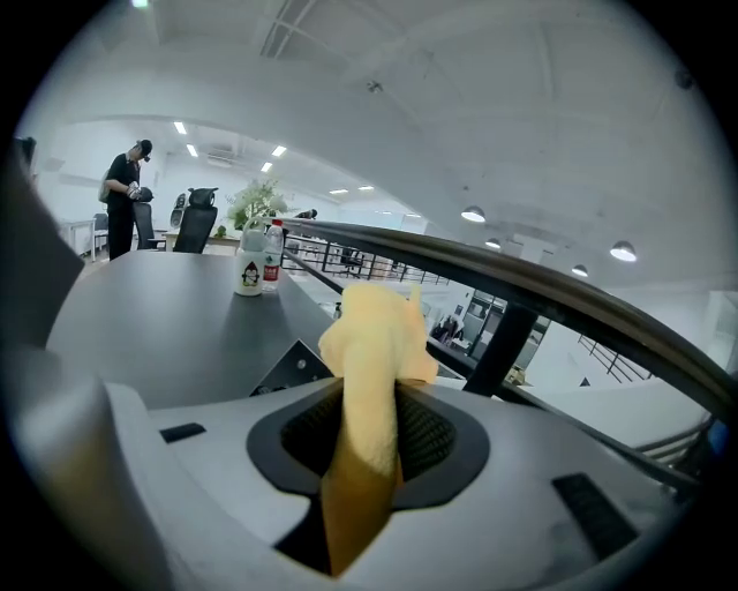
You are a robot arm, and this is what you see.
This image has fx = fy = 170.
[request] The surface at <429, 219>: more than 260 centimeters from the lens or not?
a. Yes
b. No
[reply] a
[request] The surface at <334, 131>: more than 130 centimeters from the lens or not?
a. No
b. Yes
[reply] b
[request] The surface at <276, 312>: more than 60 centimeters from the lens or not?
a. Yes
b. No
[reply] b
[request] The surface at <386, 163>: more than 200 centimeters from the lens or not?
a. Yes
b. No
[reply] a
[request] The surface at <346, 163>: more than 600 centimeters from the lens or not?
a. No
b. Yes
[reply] a
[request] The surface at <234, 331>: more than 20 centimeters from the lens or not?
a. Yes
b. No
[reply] a
